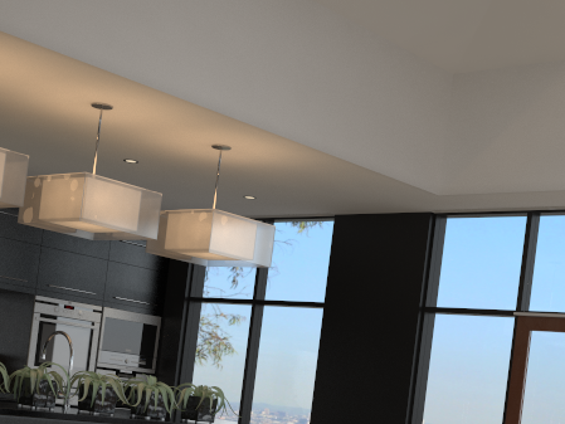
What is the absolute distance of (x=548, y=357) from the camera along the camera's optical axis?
7.46 m

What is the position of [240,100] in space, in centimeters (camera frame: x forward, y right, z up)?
(620, -23, 60)

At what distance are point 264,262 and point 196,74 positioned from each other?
1334 millimetres

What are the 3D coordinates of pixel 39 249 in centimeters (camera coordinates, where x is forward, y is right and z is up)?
(890, -196, -29)

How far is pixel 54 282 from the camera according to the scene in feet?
29.5

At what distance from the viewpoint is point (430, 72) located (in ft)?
24.9

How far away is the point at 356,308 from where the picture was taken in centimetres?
854

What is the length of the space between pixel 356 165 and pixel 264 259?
831 millimetres

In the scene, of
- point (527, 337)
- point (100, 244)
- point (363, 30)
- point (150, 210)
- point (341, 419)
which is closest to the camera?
point (150, 210)

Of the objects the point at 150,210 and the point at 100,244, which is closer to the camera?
the point at 150,210

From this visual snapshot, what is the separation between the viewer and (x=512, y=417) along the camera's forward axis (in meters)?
7.51

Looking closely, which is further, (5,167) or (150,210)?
(150,210)

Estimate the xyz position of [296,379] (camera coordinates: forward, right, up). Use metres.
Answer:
(8.91, 0.12, -1.34)

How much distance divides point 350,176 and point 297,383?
2.23 m

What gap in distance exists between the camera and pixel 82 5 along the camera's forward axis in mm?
5384

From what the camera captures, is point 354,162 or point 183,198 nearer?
point 354,162

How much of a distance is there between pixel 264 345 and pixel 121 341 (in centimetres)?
129

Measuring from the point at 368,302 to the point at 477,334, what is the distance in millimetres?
925

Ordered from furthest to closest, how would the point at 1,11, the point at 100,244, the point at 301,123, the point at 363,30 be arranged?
the point at 100,244
the point at 363,30
the point at 301,123
the point at 1,11

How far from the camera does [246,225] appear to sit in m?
6.63

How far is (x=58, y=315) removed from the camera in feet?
29.6

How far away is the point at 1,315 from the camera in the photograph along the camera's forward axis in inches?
358

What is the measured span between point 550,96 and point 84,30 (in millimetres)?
3213
